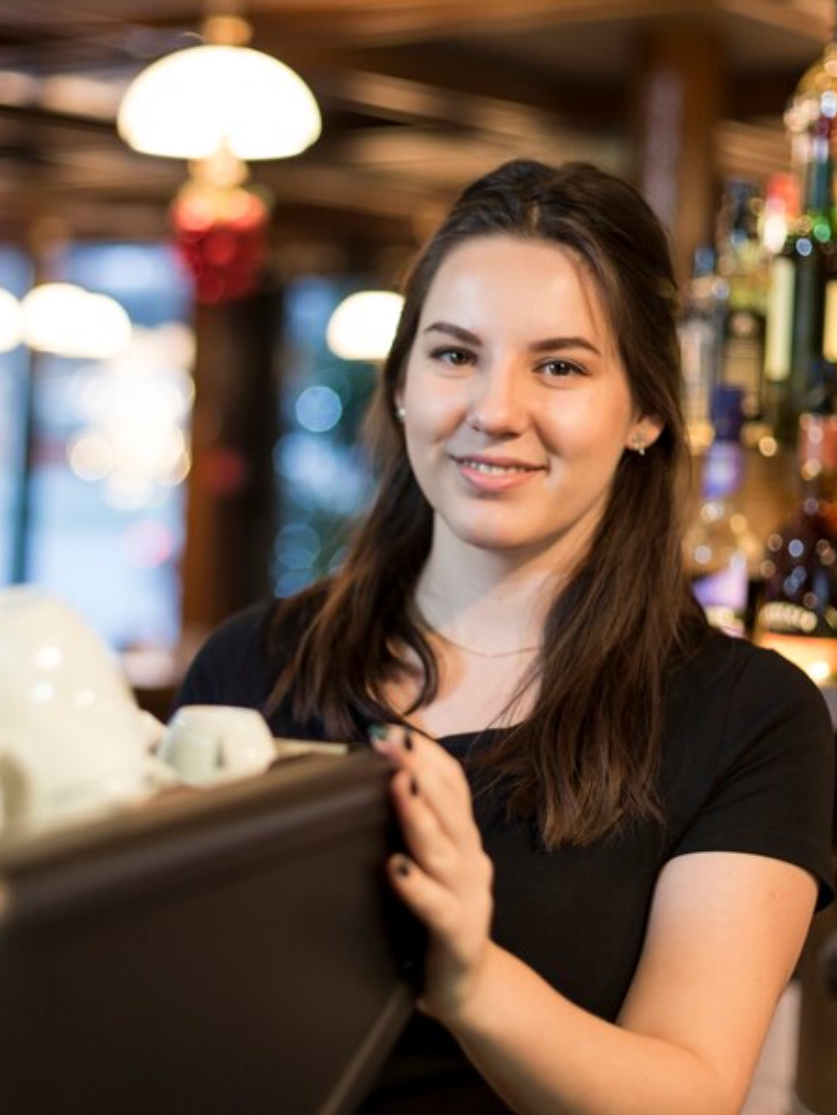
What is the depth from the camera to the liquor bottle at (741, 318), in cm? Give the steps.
Edge pixels: (746, 182), (746, 426)
True span across the view ≈ 28.3 cm
Span in pixels = 426 − 182 = 244 px
Focal length ≈ 1900 px
Depth = focal length × true span / span in pixels = 1900 × 28.3 / 244 = 220.4 cm
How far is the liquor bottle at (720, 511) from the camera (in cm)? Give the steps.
Edge pixels: (739, 389), (714, 625)
True span across the view ≈ 26.3 cm
Span in pixels = √((739 − 714)² + (625 − 389)²) = 237 px
Depth = focal length × true span / span in pixels = 1900 × 26.3 / 237 = 210.8 cm
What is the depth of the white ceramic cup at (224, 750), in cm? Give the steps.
Edge pixels: (158, 747), (276, 747)
True span across the view ≈ 5.2 cm
Span in pixels = 276 − 158 = 118 px
Depth = focal length × true span / span in pixels = 1900 × 5.2 / 118 = 83.7 cm
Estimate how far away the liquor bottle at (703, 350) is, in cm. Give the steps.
Edge pixels: (711, 247), (692, 451)
True span across the view ≈ 24.7 cm
Span in pixels = √((711 − 692)² + (451 − 247)²) = 205 px
Depth = focal length × true span / span in pixels = 1900 × 24.7 / 205 = 228.9 cm
